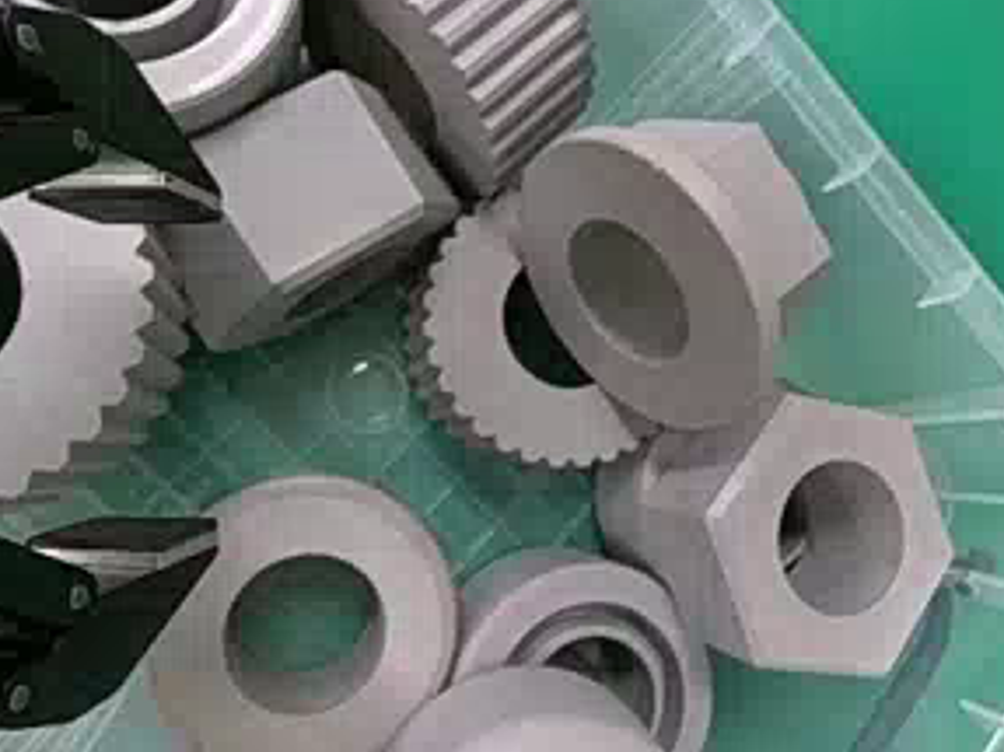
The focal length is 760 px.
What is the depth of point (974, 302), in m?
0.226
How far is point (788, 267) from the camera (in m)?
0.213
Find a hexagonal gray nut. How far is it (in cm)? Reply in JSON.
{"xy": [774, 512], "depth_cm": 23.7}
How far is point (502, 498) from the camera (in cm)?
31.9
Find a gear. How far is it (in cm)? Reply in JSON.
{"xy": [557, 424], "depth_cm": 27.0}
